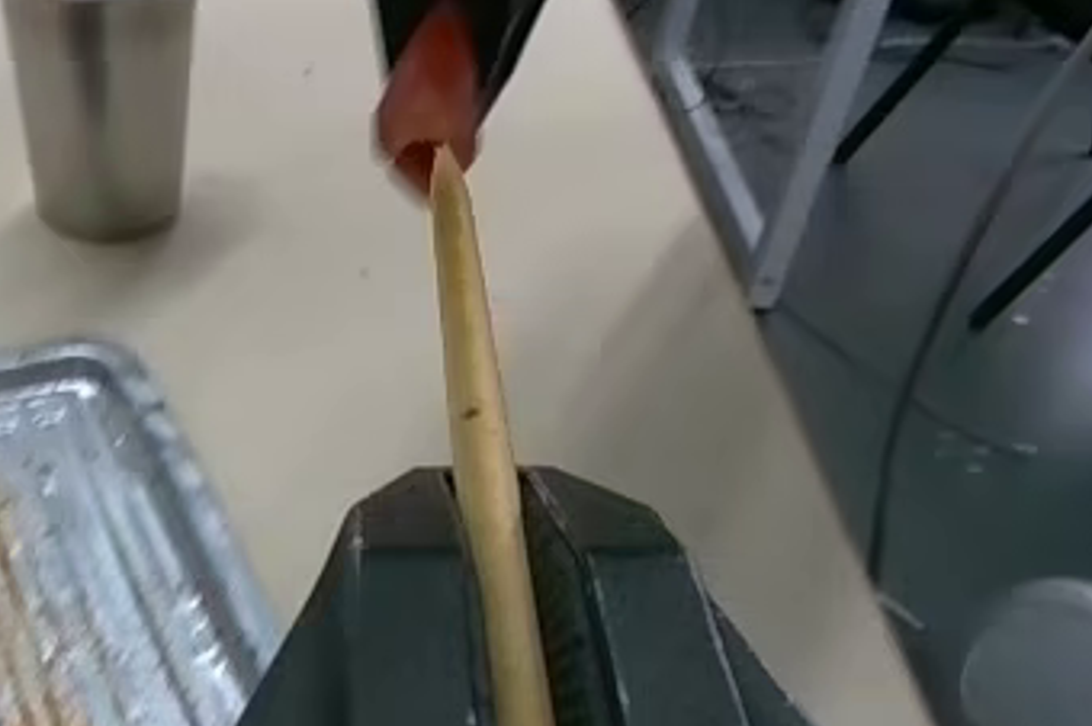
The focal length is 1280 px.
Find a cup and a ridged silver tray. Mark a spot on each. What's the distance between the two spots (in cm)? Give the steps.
Cup: pixel (107, 43), depth ≈ 36.3 cm
Ridged silver tray: pixel (4, 515), depth ≈ 30.1 cm
Offset across the image ≈ 13.1 cm
Depth offset = 36.3 - 30.1 = 6.2 cm
Total distance = sqrt(offset across the image^2 + depth offset^2) = sqrt(13.1^2 + 6.2^2) = 14.5 cm
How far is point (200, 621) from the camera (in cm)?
27.9
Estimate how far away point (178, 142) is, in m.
0.404
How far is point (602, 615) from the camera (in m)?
0.071
